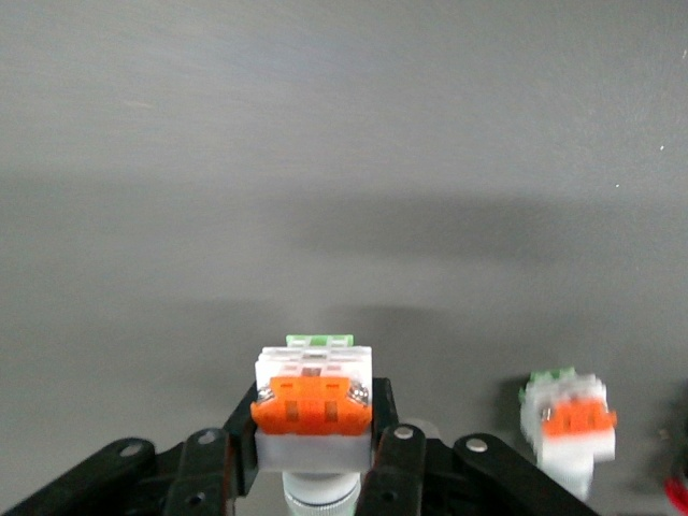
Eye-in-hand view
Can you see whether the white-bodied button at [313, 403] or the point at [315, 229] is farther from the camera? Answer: The point at [315, 229].
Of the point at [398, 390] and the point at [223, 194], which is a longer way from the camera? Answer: The point at [398, 390].
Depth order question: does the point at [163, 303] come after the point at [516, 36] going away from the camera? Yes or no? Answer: Yes.
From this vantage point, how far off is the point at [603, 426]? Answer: Approx. 20.0 cm.
